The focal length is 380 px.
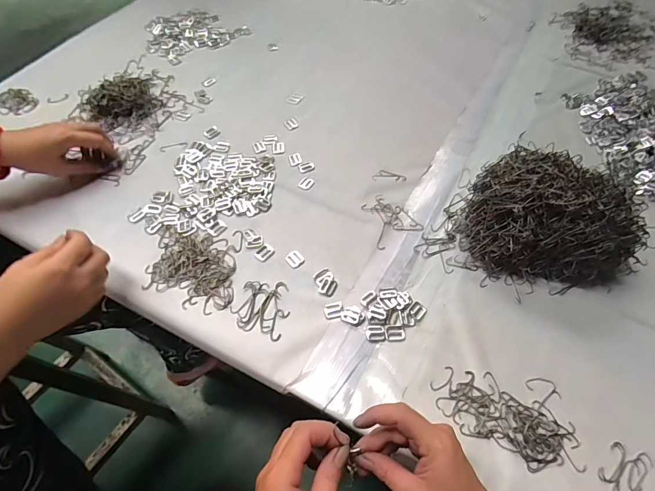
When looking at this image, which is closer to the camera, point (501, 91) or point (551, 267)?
point (551, 267)

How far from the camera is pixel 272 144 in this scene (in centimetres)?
59.7

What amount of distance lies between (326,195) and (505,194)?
0.237m

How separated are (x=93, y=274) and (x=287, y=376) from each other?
0.233m

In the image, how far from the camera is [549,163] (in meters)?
0.435

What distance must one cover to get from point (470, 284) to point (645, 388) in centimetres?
21.4

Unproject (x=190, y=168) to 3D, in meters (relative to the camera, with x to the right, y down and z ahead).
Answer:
(-0.198, -0.113, 0.573)

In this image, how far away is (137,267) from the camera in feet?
1.598

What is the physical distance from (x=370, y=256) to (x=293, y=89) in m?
0.356

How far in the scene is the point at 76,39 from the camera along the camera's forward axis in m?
0.737

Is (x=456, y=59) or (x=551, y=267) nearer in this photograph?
(x=551, y=267)

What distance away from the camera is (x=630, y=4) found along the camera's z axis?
2.655 ft

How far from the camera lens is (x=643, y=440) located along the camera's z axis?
36.3 centimetres

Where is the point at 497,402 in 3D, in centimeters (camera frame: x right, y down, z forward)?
(18.0, 16.6, 38.6)

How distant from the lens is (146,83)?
666 millimetres

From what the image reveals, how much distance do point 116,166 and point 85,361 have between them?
80.2cm

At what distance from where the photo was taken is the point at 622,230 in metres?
0.398

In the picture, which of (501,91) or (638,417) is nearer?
(638,417)

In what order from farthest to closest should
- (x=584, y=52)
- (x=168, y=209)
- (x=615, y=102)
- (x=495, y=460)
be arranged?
(x=584, y=52) > (x=615, y=102) > (x=168, y=209) > (x=495, y=460)

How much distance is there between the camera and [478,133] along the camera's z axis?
60.0 centimetres

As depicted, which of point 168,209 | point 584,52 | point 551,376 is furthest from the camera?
point 584,52

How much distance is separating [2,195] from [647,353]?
839 mm

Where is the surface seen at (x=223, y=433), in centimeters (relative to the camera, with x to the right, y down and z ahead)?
(-30.4, 55.9, 115.8)
